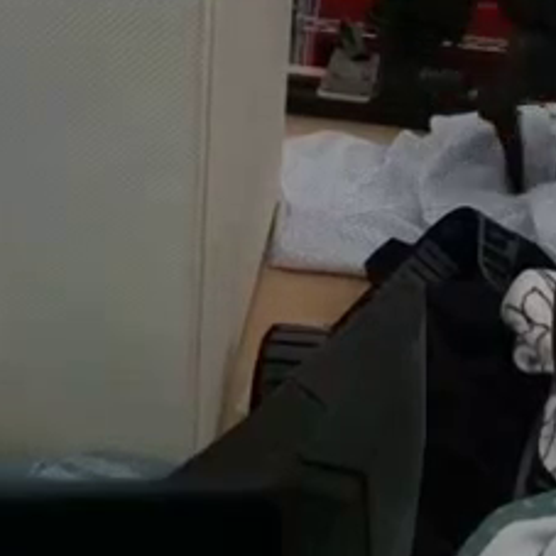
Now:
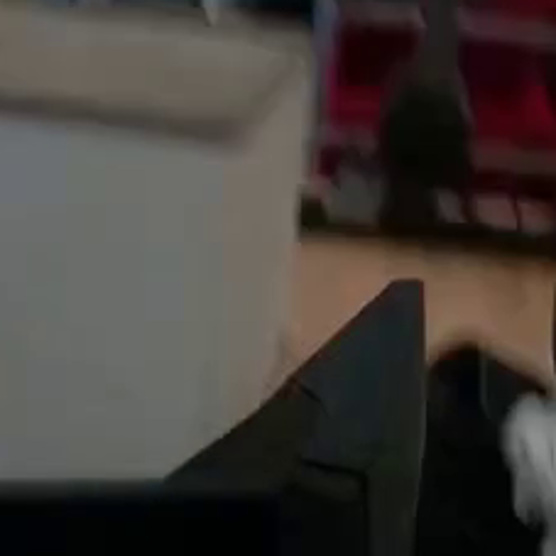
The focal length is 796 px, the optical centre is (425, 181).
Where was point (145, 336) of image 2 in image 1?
[121, 180]
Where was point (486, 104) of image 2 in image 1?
out of view
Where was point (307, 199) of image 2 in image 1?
[298, 80]
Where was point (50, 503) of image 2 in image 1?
on the gripper
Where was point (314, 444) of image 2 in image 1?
on the gripper
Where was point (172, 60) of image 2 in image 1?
out of view
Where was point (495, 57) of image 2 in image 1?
out of view
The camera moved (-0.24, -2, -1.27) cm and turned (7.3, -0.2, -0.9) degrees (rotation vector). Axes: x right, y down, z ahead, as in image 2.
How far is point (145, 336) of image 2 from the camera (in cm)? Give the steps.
In image 1: (121, 180)
Lens distortion: small
With the camera's turn undone = (121, 180) rotated by (-7.3, 0.2, 0.9) degrees = (121, 277)
Parallax in y = 277 - 336 = -59 px
Pixels from centre = 277 - 181 = 96 px
Depth = (focal length · move down - pixels from centre · move ahead) / parallax = (796 · (-2) - 96 · (-1.27)) / (-59) = (-1592 - (-121.92)) / (-59) = -1470.08 / (-59) = 24.9 cm
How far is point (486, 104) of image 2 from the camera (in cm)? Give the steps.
In image 1: out of view, so can't triangulate
Depth by eye ≈ 227.9 cm
